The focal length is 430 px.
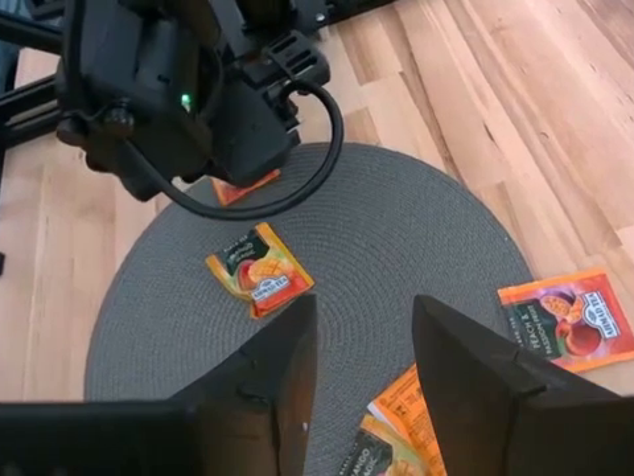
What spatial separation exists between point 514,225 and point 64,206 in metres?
0.448

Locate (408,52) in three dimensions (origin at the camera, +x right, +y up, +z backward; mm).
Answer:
(94, 190, -436)

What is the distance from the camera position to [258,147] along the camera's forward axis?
282mm

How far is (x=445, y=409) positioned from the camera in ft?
0.278

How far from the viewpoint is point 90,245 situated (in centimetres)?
43.2

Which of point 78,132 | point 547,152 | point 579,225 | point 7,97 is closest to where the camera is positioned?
point 78,132

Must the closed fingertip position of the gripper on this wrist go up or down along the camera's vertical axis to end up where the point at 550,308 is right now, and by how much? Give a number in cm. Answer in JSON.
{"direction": "down", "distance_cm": 3.1}

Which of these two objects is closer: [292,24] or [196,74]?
[196,74]

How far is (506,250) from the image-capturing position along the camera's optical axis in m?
0.325

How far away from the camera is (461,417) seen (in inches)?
3.07

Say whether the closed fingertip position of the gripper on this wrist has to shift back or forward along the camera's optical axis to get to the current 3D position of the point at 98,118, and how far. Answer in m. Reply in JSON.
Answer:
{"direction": "forward", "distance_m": 0.085}

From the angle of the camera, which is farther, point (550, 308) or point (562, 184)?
point (562, 184)

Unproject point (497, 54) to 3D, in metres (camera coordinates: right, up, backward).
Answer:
(0.174, 0.177, -0.408)

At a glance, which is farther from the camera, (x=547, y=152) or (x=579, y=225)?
(x=547, y=152)

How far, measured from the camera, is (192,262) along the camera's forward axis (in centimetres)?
39.0

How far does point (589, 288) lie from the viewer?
297 mm

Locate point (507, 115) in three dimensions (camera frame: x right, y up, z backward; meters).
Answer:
(0.171, 0.109, -0.377)

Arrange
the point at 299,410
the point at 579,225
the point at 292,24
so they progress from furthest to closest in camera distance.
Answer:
the point at 292,24
the point at 579,225
the point at 299,410

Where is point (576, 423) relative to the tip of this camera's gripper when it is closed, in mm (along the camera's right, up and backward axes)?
(17, -2, 61)

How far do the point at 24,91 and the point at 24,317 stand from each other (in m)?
0.292

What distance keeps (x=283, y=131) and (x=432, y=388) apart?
222mm

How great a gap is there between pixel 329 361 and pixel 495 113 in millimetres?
262

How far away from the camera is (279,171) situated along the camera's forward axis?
40.6 centimetres

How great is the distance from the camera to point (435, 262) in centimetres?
33.5

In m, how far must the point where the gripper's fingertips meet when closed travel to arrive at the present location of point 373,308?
0.227

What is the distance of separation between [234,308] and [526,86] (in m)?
0.328

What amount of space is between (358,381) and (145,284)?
212mm
